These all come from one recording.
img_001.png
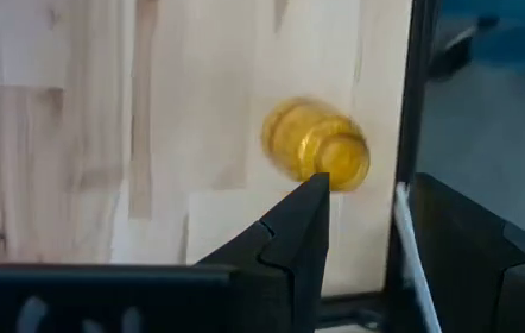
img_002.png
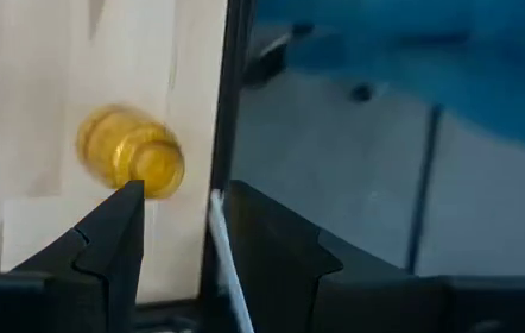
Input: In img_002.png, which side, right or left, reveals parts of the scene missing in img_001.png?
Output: Right.
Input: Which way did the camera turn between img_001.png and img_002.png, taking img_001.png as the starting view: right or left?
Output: Right.
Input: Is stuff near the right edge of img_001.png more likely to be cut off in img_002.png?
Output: No.
